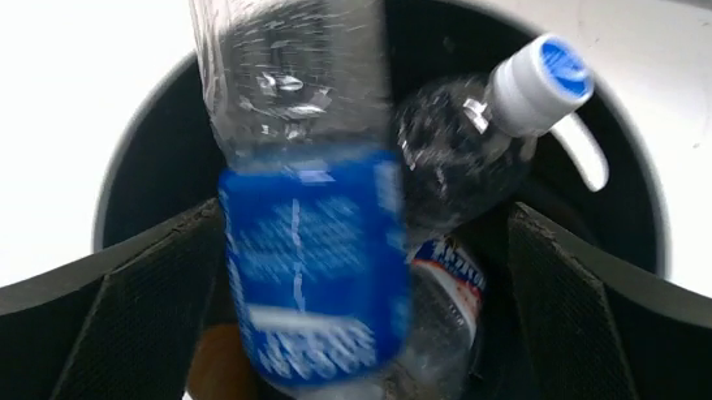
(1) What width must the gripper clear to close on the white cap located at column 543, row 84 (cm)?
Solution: roughly 3.7cm
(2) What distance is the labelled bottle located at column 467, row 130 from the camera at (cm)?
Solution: roughly 20.4cm
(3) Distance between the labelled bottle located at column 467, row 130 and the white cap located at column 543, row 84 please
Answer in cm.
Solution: roughly 3.8cm
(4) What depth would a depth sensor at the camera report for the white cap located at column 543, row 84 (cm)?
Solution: roughly 17.8cm
